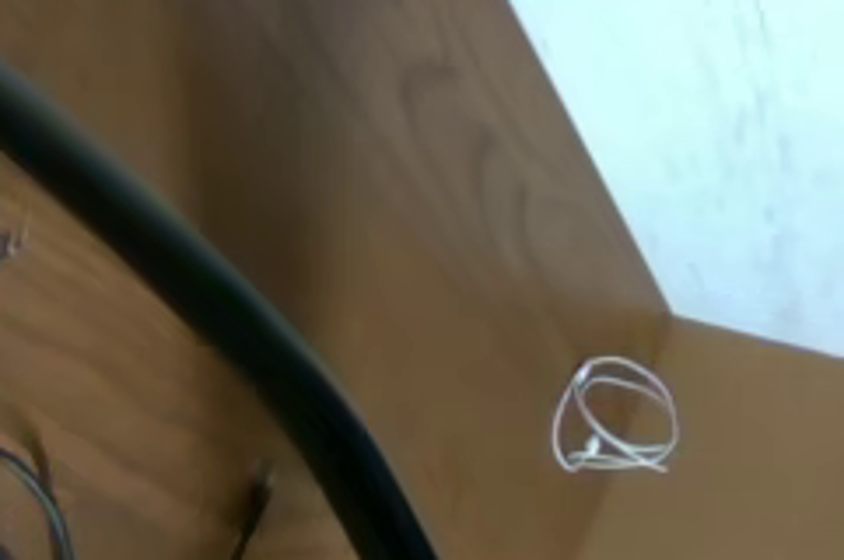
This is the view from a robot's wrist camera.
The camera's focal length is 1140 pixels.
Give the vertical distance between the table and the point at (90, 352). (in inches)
0.0
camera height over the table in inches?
13.0
